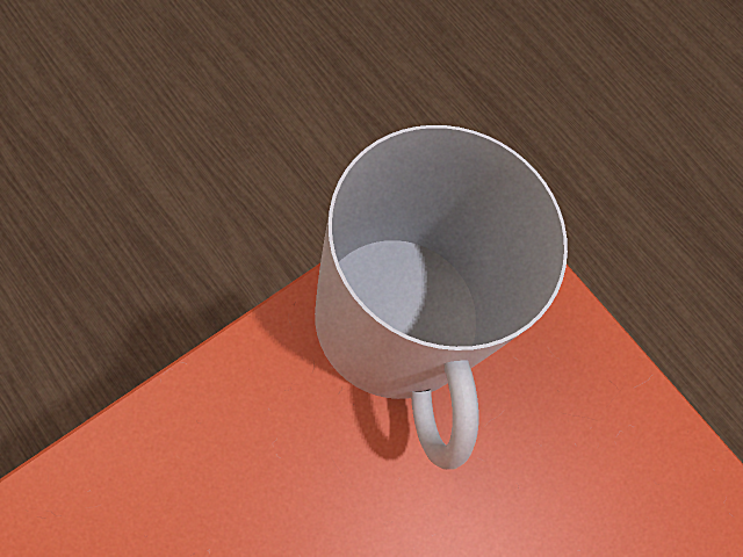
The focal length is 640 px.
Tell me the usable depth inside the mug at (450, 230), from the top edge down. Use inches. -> 4 inches
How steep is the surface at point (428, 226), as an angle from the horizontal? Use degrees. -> 89°
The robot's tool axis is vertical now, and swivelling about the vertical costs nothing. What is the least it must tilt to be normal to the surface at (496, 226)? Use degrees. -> 90°
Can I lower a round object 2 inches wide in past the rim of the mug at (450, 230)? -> yes
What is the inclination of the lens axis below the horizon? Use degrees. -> 69°
